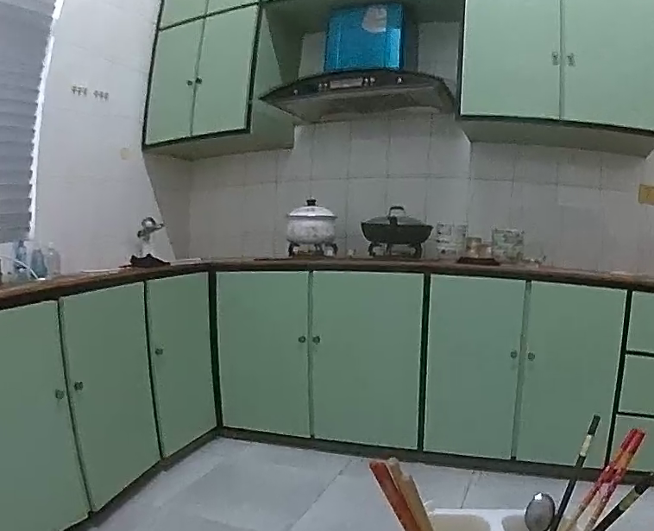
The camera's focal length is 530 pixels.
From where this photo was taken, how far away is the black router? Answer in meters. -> There isn't a black router in this view.
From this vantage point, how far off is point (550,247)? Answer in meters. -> I'd say 2.24 m.
